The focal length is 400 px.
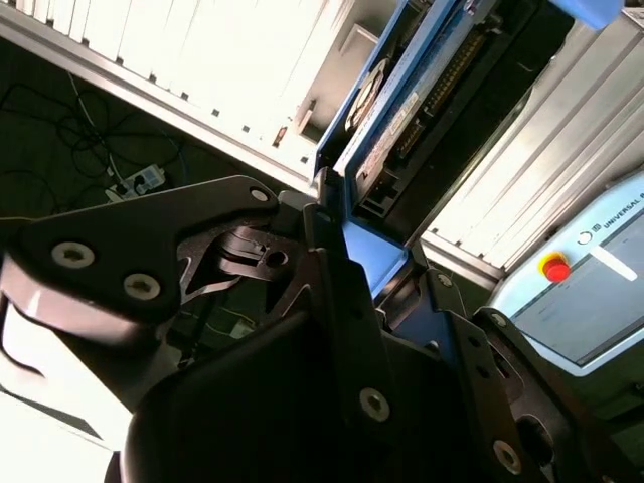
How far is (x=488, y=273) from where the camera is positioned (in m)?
0.57

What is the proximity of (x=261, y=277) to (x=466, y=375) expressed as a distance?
5.9cm

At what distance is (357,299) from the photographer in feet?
0.29

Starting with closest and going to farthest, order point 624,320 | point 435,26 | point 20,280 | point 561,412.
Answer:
point 20,280
point 561,412
point 435,26
point 624,320

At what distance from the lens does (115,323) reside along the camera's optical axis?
66 mm

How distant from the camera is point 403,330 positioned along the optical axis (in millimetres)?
121

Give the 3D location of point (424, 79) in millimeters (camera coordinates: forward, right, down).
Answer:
(124, 32, -50)

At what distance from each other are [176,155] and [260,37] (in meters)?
1.04

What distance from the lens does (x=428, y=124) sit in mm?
124

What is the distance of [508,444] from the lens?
76mm

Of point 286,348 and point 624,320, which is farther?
point 624,320

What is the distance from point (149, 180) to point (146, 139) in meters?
0.15

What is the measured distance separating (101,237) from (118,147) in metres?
1.47

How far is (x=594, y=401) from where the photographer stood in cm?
190.0

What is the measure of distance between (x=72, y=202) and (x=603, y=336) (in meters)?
1.62

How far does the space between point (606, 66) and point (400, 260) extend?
0.44 m

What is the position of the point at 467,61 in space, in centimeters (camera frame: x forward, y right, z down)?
(11.5, 4.3, -5.2)

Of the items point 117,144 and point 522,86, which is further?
point 117,144

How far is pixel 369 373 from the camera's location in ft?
0.24

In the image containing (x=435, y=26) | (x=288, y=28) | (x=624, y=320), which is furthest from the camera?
(x=624, y=320)

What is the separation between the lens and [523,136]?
464mm

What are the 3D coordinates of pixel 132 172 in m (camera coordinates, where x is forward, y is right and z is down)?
(1.402, -0.667, -0.237)

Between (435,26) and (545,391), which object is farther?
(435,26)
